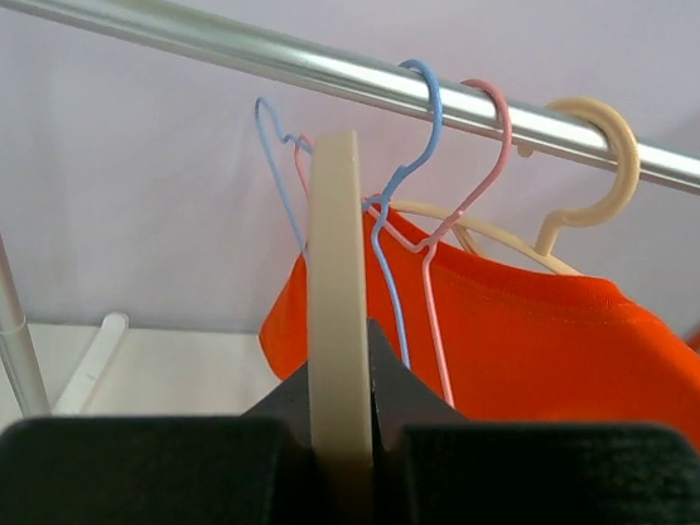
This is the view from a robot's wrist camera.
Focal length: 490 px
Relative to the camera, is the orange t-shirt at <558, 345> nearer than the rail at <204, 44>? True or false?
false
